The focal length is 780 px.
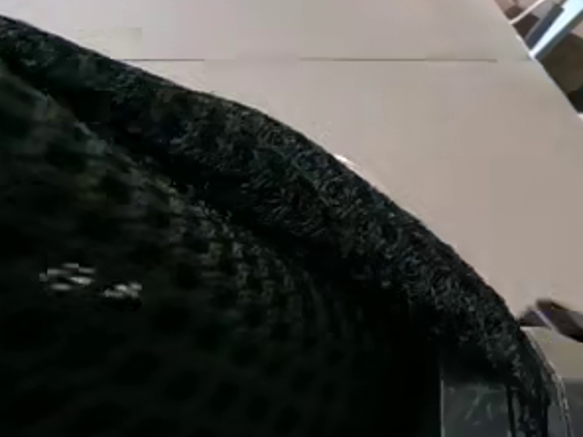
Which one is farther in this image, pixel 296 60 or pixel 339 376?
pixel 296 60

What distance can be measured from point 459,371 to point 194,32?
11.78 inches

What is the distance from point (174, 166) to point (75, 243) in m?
0.011

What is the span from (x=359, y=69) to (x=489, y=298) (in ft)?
1.193

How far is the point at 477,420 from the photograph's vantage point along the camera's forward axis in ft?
0.213

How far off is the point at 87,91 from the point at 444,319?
0.037 metres

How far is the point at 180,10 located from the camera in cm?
35.5

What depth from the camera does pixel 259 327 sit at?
0.064 meters

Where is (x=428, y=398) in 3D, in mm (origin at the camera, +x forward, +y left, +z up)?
(69, -12, -16)

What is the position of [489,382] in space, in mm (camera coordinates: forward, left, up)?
(70, -18, -15)

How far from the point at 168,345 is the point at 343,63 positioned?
0.377m

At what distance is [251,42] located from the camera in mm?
376

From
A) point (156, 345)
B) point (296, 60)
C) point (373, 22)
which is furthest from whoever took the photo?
point (373, 22)

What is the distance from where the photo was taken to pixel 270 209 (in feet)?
0.230

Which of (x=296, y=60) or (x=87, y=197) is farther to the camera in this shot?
(x=296, y=60)

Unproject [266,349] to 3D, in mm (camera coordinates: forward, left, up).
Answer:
(64, 2, -11)

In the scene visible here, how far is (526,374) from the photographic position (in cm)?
7.0

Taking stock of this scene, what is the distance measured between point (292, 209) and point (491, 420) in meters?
0.026

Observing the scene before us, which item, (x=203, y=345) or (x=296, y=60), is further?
(x=296, y=60)

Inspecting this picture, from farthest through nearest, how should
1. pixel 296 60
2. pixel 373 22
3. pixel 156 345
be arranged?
pixel 373 22, pixel 296 60, pixel 156 345

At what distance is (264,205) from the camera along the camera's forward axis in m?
0.070

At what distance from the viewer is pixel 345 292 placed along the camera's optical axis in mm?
71

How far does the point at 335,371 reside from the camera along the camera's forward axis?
0.068 metres
